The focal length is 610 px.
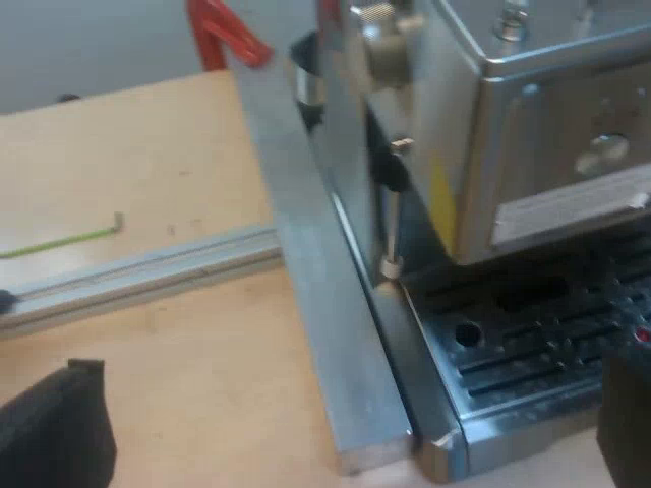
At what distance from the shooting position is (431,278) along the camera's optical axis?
450 millimetres

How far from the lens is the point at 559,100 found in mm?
196

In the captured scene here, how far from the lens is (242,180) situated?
0.595 m

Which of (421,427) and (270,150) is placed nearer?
(421,427)

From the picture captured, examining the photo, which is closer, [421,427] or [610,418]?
[610,418]

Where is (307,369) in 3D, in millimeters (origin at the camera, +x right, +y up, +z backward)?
(-20, -86, -479)

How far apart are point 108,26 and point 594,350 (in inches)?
24.82

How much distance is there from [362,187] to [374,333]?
0.107 meters

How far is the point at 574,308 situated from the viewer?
431 millimetres

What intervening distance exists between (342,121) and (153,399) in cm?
25.3

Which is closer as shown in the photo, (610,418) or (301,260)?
(610,418)

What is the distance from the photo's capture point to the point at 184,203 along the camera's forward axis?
582 millimetres

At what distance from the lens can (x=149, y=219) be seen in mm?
574

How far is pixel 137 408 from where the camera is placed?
18.51 inches

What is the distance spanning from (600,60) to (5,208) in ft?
1.844

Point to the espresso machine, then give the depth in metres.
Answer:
[529,132], 0.204 metres

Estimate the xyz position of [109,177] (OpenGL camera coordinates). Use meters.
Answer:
(-0.219, 0.080, -0.607)

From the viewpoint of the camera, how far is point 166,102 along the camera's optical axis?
2.179 feet
